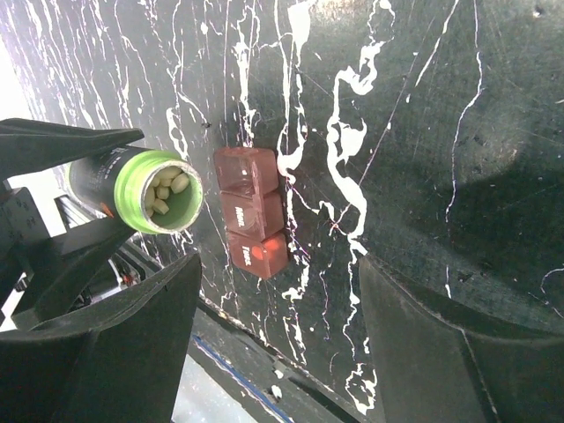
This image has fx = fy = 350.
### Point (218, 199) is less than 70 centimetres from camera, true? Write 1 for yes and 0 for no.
1

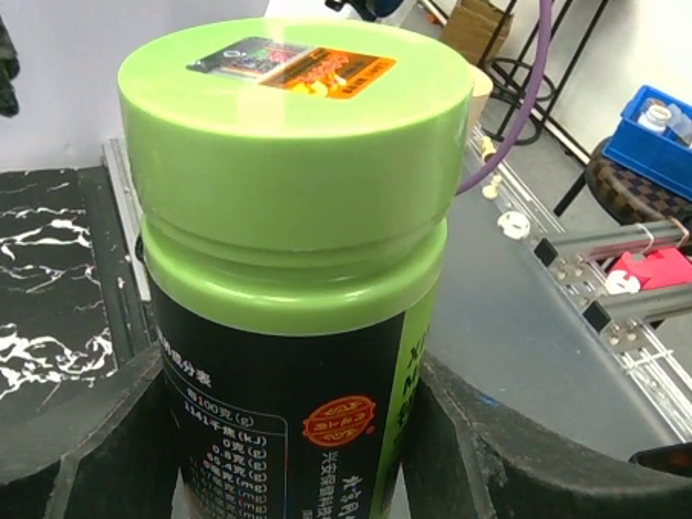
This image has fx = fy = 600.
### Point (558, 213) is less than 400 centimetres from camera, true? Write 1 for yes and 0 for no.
1

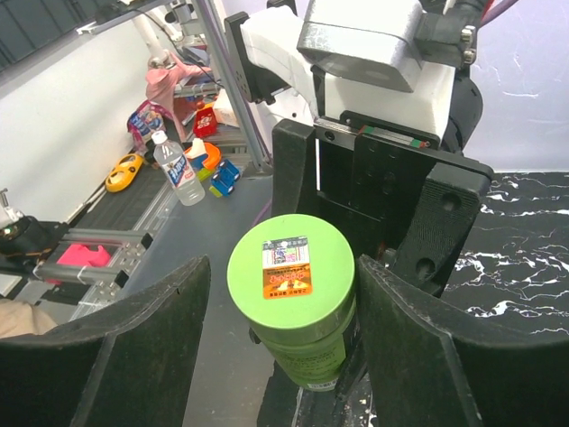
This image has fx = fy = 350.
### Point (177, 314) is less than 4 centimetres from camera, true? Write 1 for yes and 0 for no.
0

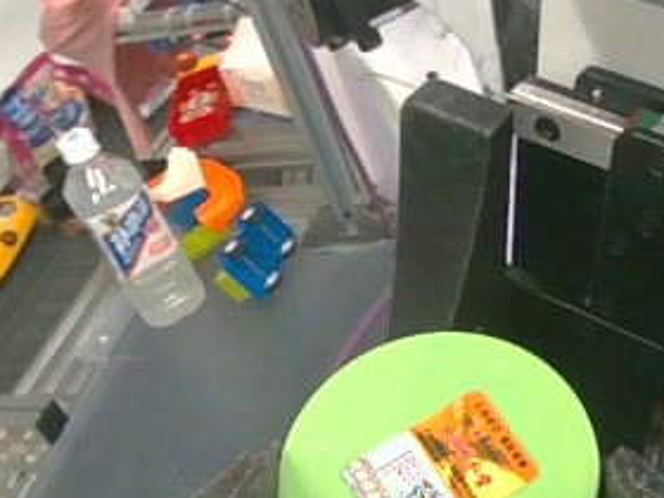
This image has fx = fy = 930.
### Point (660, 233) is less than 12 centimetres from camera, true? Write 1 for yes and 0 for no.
0

